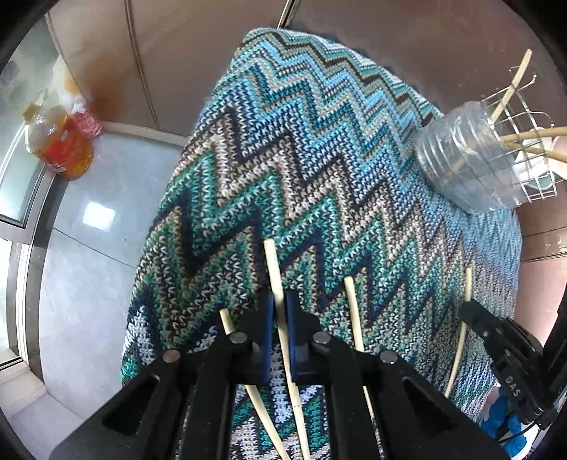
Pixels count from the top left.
1. I'd like the distance from the camera to pixel (323, 162). Reply in plain English.
14.1 centimeters from the camera.
2. How far into the scene is pixel (414, 259), counting from the camera? Reply in plain English.
I'd say 15.4 centimeters.
3. Determine whether pixel (407, 353) or pixel (254, 387) is closer to the camera. Reply in plain English.
Pretty sure it's pixel (254, 387).
4. what is distance of pixel (255, 318) to the camera
Reply in plain English.
The depth is 9.2 centimeters.
5. Pixel (413, 292) is how far from the camera? Reply in plain English.
That's 15.1 centimeters.
6. Estimate the camera's range to pixel (436, 307). Reply in plain English.
Close to 15.6 centimeters.
